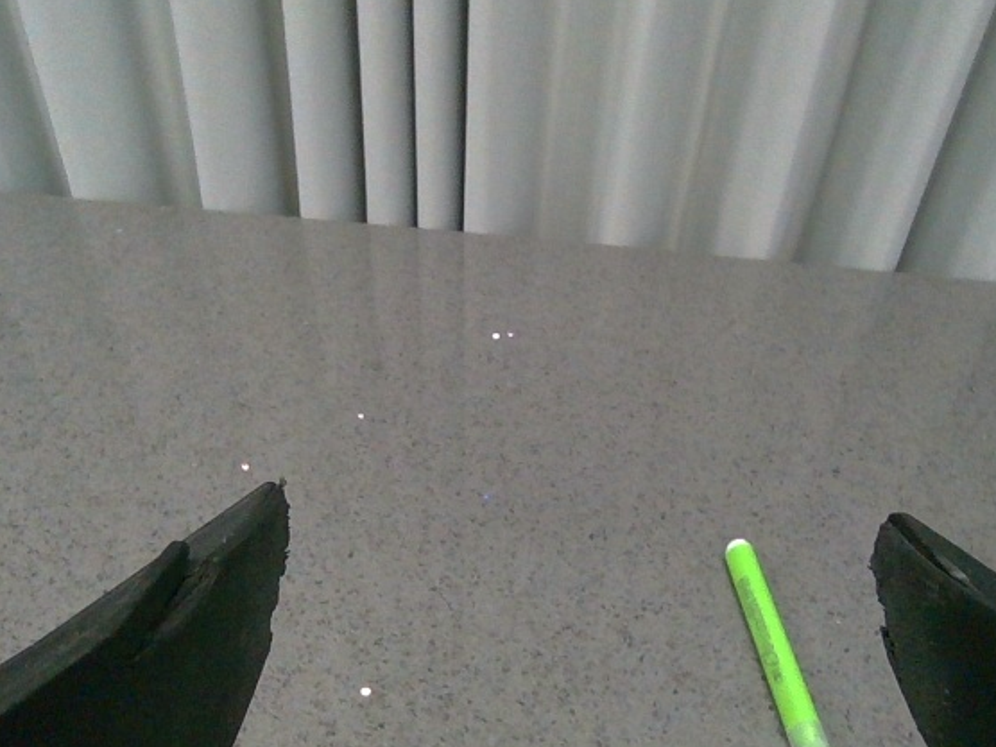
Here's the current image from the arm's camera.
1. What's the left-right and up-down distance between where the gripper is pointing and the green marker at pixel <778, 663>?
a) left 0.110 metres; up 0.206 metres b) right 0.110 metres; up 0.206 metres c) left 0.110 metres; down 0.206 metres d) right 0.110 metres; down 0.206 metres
d
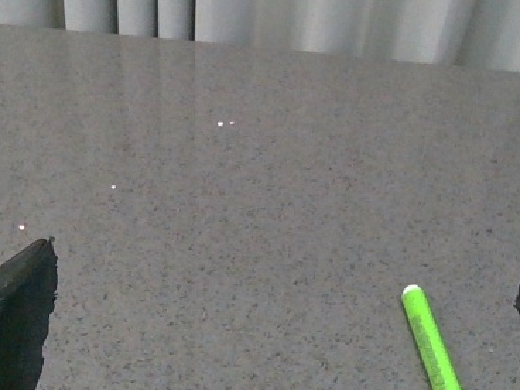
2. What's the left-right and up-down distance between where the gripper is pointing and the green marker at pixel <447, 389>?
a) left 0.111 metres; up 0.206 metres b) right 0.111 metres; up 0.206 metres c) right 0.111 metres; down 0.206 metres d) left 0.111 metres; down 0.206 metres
c
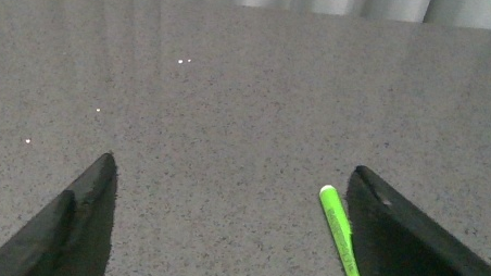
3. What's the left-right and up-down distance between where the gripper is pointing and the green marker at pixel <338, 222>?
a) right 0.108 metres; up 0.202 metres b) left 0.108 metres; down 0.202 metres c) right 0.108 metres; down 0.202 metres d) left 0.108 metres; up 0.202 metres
c
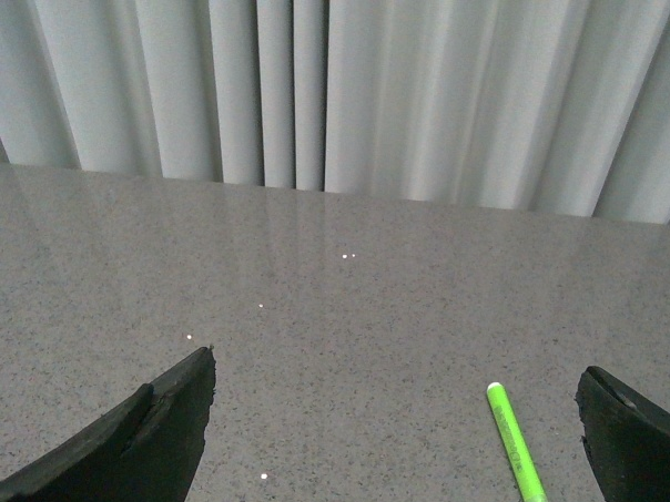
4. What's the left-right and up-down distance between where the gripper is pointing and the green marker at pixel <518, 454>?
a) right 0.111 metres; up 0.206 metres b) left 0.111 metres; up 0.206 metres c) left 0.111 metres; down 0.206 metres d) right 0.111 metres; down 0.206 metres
d
